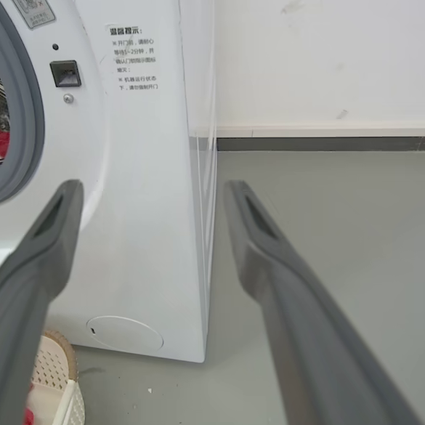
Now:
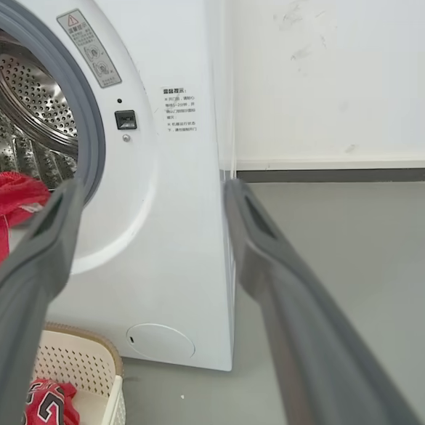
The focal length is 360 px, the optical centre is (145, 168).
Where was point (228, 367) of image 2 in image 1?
[200, 358]
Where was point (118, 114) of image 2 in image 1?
[55, 66]
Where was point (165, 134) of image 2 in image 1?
[116, 92]
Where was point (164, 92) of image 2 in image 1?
[112, 33]
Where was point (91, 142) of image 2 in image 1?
[24, 103]
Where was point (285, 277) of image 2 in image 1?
on the gripper
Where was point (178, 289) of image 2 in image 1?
[142, 280]
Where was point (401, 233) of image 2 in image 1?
[390, 208]
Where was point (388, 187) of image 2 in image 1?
[378, 157]
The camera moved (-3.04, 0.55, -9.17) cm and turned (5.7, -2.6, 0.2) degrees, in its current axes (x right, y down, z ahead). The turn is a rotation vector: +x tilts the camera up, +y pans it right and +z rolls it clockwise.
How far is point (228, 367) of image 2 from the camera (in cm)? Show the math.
In image 1: (200, 358)
Lens distortion: small
Without the rotation = (200, 358) rotated by (-5.7, 2.6, -0.2) degrees = (222, 408)
Parallax in y = 408 - 367 = 41 px
Pixels from centre = 408 - 168 = 240 px
Depth = (focal length · move down - pixels from centre · move ahead) / parallax = (360 · 0.55 - 240 · (-9.17)) / 41 = (198 - (-2200.8)) / 41 = 2398.8 / 41 = 58.5 cm
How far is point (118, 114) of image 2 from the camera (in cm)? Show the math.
In image 1: (55, 66)
Lens distortion: small
Without the rotation = (55, 66) rotated by (-5.7, 2.6, -0.2) degrees = (74, 105)
Parallax in x = 74 - 118 = -44 px
Pixels from centre = 74 - 145 = -71 px
Depth = (focal length · move right - pixels from centre · move ahead) / parallax = (360 · (-3.04) - (-71) · (-9.17)) / (-44) = (-1094.4 - 651.07) / (-44) = -1745.47 / (-44) = 39.7 cm
